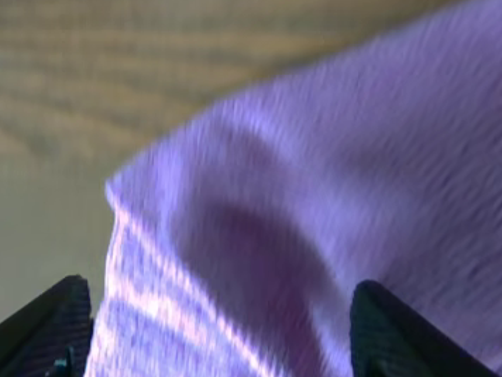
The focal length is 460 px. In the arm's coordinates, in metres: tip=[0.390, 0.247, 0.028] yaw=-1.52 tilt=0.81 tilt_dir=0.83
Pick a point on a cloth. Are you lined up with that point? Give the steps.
Cloth: at (443, 167)
Where the gripper would land if lowered vertically: (287, 290)
Offset right in the picture ≈ 0.038 m
Offset up in the picture ≈ 0.031 m
Picture right, in the arm's axes = (cos(yaw), sin(yaw)) = (cos(-1.52), sin(-1.52)) = (0.051, -0.999)
Picture up, in the arm's axes = (-sin(yaw), cos(yaw)) = (0.999, 0.051)
Move = offset right × picture right + offset up × picture up = 0.038 × (0.051, -0.999) + 0.031 × (0.999, 0.051) = (0.033, -0.036) m
Goal = tip + move = (0.390, 0.247) + (0.033, -0.036) = (0.423, 0.211) m
Length of the move = √(0.033² + (-0.036)²) = 0.049 m
Lined up (within 0.02 m)? 0.049 ≥ 0.02, so no
